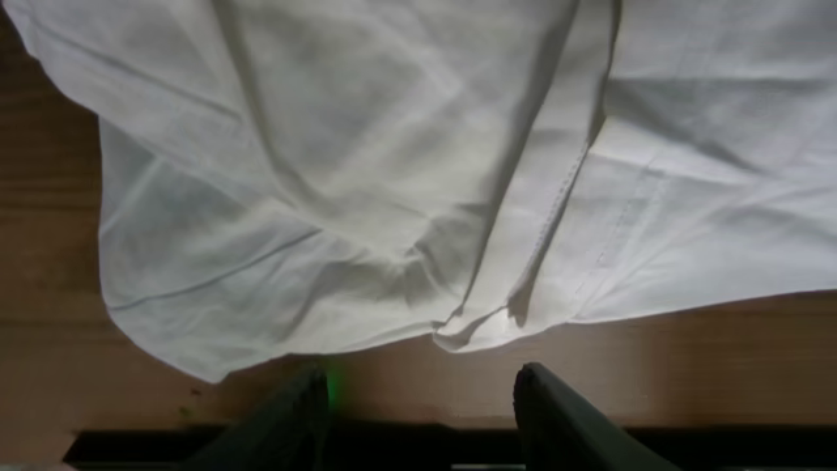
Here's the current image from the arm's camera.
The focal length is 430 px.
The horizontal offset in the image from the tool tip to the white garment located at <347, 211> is 1.0 inches to the left.
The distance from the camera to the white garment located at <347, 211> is 6.1 inches.
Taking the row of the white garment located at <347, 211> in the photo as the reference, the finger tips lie below it.
